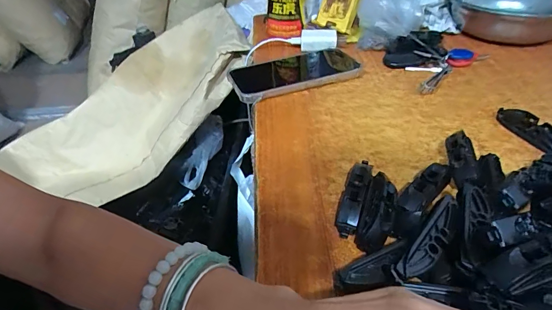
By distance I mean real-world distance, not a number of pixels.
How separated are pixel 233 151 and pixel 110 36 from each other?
0.836 meters

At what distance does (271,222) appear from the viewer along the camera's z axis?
291 millimetres

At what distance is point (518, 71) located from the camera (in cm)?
48.0

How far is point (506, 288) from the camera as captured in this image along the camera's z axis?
0.630 feet

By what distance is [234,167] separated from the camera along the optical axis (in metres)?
0.731

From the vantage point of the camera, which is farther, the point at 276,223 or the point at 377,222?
the point at 276,223

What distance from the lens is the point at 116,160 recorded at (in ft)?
2.647

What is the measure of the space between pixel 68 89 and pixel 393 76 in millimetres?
2073

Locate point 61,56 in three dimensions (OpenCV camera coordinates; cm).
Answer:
(-121.4, -55.6, 203.8)

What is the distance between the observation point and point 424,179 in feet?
0.979

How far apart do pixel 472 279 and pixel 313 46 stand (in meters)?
0.409

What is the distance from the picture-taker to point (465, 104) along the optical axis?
0.412 m

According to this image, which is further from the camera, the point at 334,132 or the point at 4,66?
the point at 4,66

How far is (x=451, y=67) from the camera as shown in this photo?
0.480 m

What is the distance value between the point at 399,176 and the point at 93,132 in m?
0.697

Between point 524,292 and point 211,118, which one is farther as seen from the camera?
point 211,118

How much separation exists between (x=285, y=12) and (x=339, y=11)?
86 mm

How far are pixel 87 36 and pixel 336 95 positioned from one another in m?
2.415

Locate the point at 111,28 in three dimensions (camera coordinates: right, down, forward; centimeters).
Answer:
(-62.8, -48.4, 137.1)

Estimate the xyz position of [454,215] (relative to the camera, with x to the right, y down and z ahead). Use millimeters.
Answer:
(121, 41, 243)

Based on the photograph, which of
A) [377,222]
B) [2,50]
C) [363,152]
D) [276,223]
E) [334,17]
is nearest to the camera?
[377,222]

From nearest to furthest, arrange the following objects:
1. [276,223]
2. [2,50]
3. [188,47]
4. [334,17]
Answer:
[276,223] → [334,17] → [188,47] → [2,50]

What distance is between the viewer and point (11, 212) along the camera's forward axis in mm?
227
